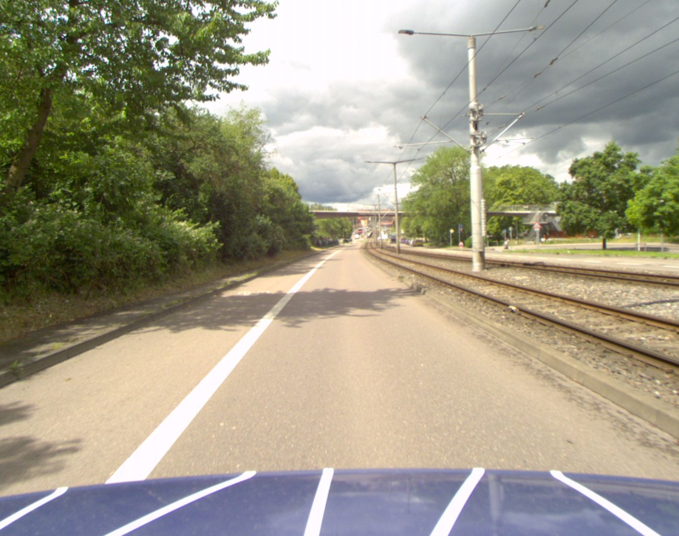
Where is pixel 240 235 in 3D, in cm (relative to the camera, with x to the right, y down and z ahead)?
(-566, -191, 2513)

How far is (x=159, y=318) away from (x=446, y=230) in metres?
72.5

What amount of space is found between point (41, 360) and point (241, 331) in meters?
3.37

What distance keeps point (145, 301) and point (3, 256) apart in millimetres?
4730

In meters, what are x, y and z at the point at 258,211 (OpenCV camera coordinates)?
(-6.77, -4.72, 36.37)

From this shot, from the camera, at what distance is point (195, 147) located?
21.7 meters

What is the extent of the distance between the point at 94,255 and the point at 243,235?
51.3 ft

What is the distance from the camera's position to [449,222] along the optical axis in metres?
77.5

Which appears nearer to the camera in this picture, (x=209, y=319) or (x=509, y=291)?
(x=209, y=319)

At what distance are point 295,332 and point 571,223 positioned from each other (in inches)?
1930

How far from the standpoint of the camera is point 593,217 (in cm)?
4807

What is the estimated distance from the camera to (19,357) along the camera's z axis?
637 cm

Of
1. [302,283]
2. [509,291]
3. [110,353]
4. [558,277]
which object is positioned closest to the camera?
[110,353]

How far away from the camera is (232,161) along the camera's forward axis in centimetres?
2360

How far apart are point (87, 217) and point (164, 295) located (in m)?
3.58

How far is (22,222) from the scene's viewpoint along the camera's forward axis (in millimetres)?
9122

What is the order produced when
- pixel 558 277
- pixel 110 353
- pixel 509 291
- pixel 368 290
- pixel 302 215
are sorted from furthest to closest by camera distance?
pixel 302 215
pixel 558 277
pixel 368 290
pixel 509 291
pixel 110 353

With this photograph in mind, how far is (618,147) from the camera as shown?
48.5 meters

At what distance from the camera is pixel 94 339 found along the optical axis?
7.48m

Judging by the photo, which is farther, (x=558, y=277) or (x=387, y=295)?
(x=558, y=277)

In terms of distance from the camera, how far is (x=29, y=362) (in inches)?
240

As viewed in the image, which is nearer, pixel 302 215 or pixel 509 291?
pixel 509 291

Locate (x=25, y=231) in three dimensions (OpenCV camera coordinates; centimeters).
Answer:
(-586, -68, 810)
